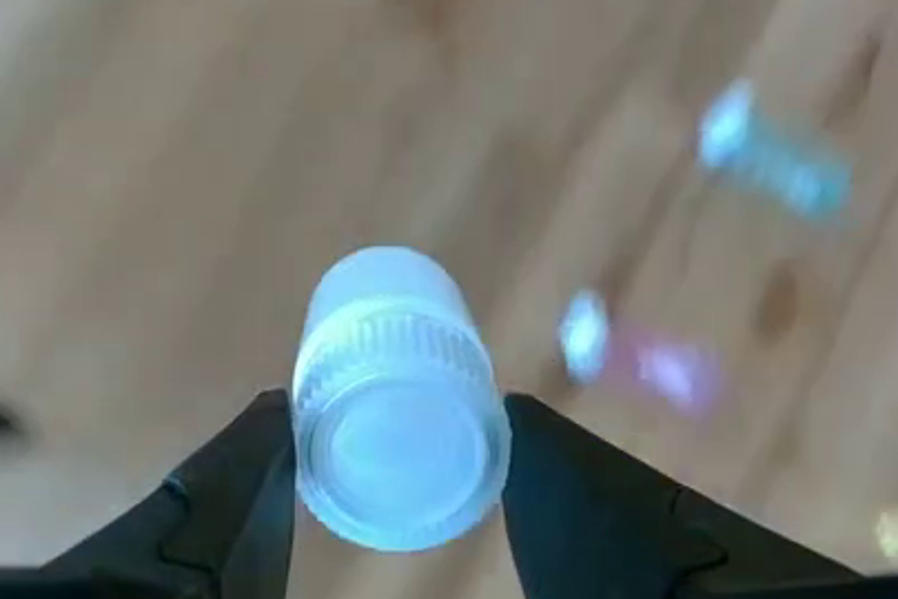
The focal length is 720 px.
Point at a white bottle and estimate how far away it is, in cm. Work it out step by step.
Position in the image: (395, 398)
Opposite edges: (294, 407), (497, 391)
Size in the image = √((497 − 294)² + (407 − 391)²) = 204 px
True size ≈ 2.8 cm
Distance from the camera = focal length × true size ÷ size in the image = 720 × 2.8 ÷ 204 = 9.9 cm
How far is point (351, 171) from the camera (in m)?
0.326
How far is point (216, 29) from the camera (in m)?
0.330
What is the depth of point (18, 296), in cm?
31.0
